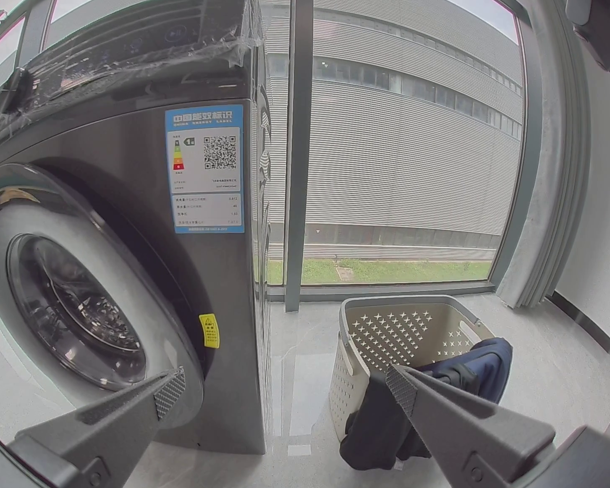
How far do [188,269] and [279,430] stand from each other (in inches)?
22.65

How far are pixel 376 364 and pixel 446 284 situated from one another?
0.929m

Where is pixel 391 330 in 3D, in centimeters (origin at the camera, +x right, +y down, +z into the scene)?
(25.7, 24.6, 59.0)

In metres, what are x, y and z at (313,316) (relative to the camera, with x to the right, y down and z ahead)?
(0.043, 0.337, 0.995)

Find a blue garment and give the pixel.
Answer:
(488, 363)

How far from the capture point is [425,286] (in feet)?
4.057

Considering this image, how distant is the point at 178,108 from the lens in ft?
0.475

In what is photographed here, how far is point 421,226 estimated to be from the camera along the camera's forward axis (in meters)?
1.127

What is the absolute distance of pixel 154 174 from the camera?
0.161 meters

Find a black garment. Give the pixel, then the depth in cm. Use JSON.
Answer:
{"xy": [373, 434], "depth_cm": 30.7}

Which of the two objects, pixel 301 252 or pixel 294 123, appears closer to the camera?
pixel 294 123

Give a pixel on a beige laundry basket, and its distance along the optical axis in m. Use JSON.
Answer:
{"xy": [398, 334], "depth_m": 0.600}

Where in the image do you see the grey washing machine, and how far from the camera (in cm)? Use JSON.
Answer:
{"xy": [129, 216], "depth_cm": 17.1}

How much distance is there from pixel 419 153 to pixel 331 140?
0.445 m

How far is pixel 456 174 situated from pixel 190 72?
1.311 metres

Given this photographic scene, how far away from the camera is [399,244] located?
45.11 inches

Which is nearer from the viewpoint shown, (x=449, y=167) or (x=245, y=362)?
(x=245, y=362)

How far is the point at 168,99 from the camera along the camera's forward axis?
0.140m

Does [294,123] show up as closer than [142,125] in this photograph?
No

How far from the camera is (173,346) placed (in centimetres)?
18.7

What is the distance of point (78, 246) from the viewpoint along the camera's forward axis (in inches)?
5.76
